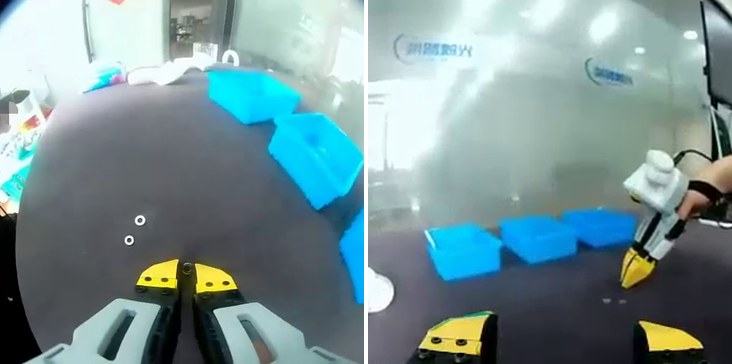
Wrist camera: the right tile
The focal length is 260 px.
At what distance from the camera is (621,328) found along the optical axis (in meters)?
0.28

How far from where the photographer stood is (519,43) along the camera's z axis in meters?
0.76

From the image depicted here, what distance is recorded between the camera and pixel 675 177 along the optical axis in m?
0.33

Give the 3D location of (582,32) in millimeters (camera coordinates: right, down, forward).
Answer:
(110, -558, 862)

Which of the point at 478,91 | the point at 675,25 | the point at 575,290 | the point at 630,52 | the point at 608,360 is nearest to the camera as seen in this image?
the point at 608,360

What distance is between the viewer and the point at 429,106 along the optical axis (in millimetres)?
655

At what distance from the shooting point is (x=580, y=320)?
30.4 centimetres

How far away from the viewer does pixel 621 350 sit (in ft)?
0.77

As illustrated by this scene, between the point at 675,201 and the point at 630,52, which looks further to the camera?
the point at 630,52

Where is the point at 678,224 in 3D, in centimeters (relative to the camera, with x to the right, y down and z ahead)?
(18.1, 5.8, 33.9)

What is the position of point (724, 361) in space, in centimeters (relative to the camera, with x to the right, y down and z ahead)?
(17.9, 18.2, 17.9)

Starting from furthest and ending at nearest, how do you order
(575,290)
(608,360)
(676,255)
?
(676,255) → (575,290) → (608,360)

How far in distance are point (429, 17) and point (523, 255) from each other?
2.378ft

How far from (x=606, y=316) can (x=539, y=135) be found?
0.61m

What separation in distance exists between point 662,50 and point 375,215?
131.7cm

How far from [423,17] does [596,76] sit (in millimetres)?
630

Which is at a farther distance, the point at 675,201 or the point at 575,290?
the point at 575,290

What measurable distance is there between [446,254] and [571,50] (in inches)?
30.31

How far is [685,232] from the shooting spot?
70.2 centimetres

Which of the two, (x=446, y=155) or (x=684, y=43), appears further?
(x=684, y=43)

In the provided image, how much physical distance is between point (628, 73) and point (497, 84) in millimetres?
546

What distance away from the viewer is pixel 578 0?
0.84 m

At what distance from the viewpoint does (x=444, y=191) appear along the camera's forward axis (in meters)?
0.69
